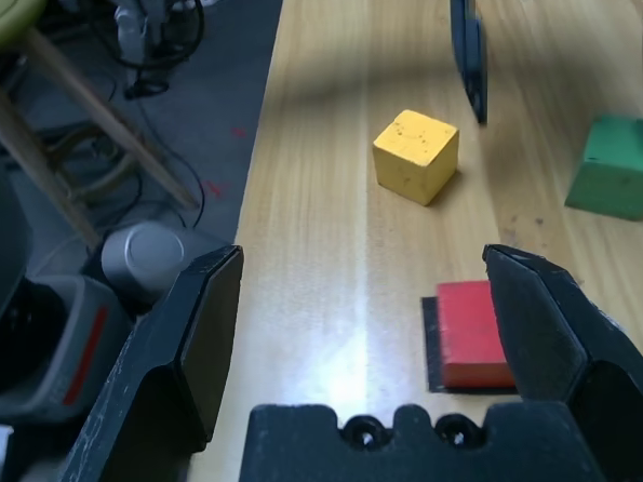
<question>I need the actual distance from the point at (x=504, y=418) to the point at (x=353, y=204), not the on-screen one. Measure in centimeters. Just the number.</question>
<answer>23.8</answer>
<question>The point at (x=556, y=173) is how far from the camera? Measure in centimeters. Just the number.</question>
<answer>27.5</answer>
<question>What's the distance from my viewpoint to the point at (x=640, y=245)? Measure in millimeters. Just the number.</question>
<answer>234</answer>
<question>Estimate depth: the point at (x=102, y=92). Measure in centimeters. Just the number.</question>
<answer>192.7</answer>
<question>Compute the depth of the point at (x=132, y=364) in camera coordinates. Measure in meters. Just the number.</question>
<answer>0.077</answer>
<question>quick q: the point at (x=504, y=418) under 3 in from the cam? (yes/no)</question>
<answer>yes</answer>
